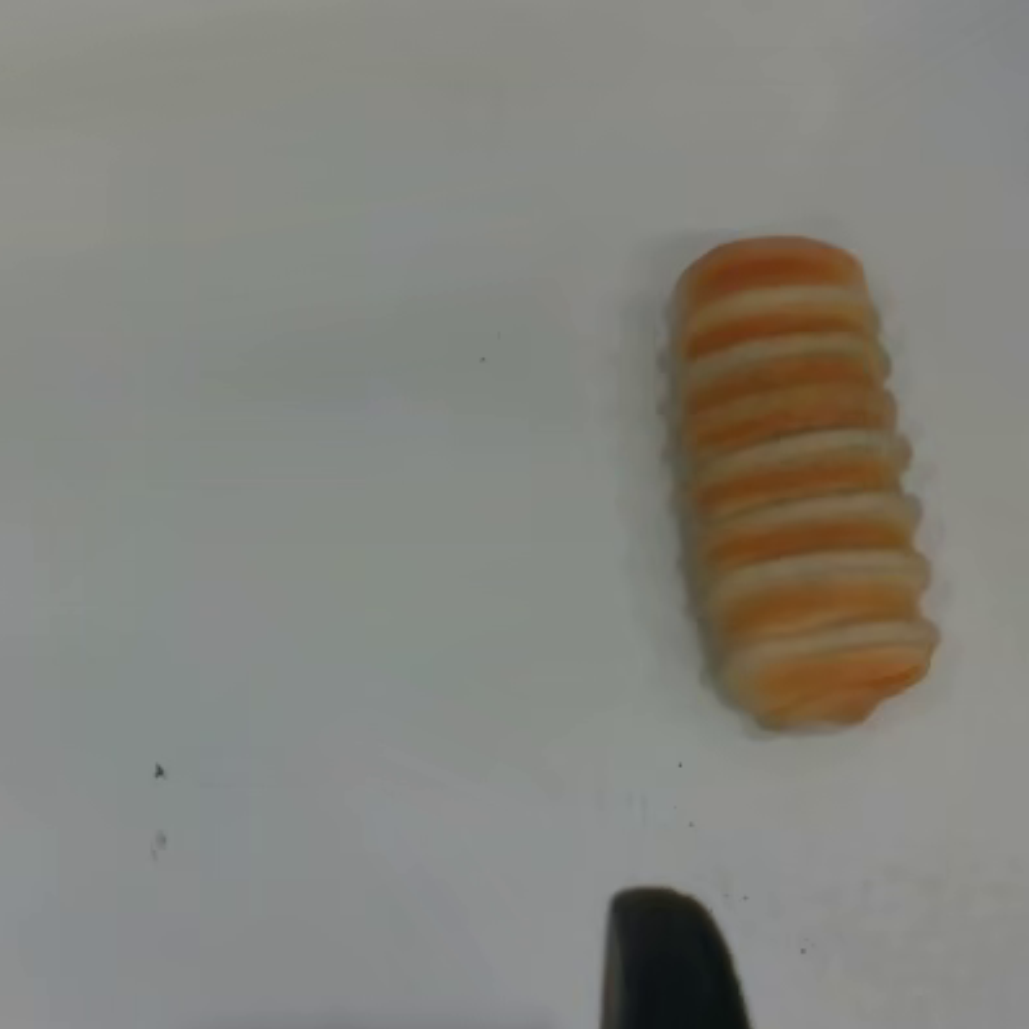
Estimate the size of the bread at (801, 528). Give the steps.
True size ≈ 14.9 cm
Edge pixels: (765, 236), (827, 727)
Size in pixels = √((827 - 765)² + (727 - 236)²) = 495 px
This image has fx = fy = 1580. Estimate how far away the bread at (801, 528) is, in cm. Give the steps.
Depth = focal length × true size / size in pixels = 1580 × 14.9 / 495 = 47.6 cm
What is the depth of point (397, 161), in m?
0.527
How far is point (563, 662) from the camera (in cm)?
47.8
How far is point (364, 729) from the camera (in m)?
0.475
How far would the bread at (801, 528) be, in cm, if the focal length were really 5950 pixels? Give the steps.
Depth = focal length × true size / size in pixels = 5950 × 14.9 / 495 = 179.1 cm
